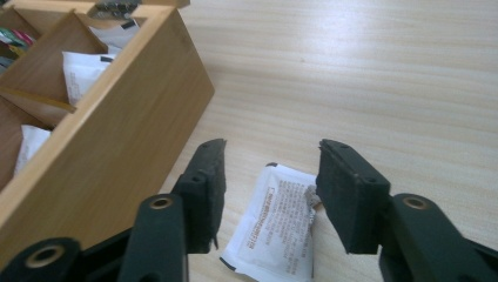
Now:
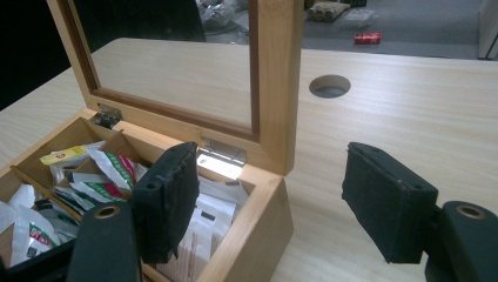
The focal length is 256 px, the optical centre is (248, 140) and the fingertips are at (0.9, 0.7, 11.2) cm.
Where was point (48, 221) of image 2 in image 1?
out of view
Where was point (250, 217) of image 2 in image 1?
[140, 41]
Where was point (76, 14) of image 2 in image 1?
out of view
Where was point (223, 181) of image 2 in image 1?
[119, 25]
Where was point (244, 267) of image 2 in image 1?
[141, 92]
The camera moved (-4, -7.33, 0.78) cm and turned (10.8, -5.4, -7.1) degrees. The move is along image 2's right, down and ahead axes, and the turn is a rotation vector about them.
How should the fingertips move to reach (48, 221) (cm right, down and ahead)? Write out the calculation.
Match in image 1: out of view, so can't triangulate
Depth by eye ≈ 16.3 cm
Right of the camera ≈ -12.9 cm
Down from the camera ≈ 5.2 cm
From the fingertips = (right, down, depth) - fingertips = (-12.9, 5.2, 16.3) - (0.9, 0.7, 11.2) = (-13.8, 4.5, 5.1) cm
Would closing now pinch that exact spot? no
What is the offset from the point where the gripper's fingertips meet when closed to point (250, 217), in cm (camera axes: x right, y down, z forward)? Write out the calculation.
Match in image 1: (140, 41)
Lens distortion: small
With the camera's turn undone = (140, 41) rotated by (-10.8, 5.4, 7.1) degrees = (181, 85)
Disparity in y = 85 - 217 = -132 px
Pixels from centre = 85 - 140 = -55 px
Depth = (focal length * move down - pixels from centre * move ahead) / disparity = (256 * (-7.33) - (-55) * 0.78) / (-132) = (-1876.48 - (-42.9)) / (-132) = -1833.58 / (-132) = 13.9 cm
Right of the camera = (x - centre x) * depth / focal length = (250 - 248) * 13.9 / 256 = 0.1 cm
Down from the camera = (y - centre y) * depth / focal length = (217 - 140) * 13.9 / 256 = 4.2 cm
From the fingertips = (right, down, depth) - fingertips = (0.1, 4.2, 13.9) - (0.9, 0.7, 11.2) = (-0.8, 3.5, 2.7) cm
Would closing now pinch that exact spot? no
